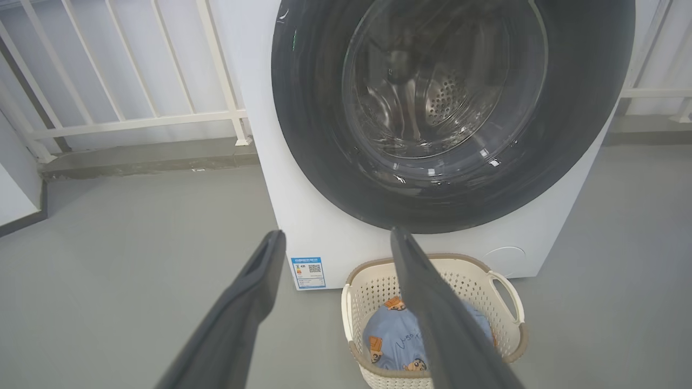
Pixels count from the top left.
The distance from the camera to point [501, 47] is 0.39 m.
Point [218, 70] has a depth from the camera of 1.06 m.
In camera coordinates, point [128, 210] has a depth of 1.02 m.
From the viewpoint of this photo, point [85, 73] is 1.04 m away.
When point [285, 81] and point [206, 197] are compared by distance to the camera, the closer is point [285, 81].
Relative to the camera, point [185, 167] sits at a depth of 1.22 m.
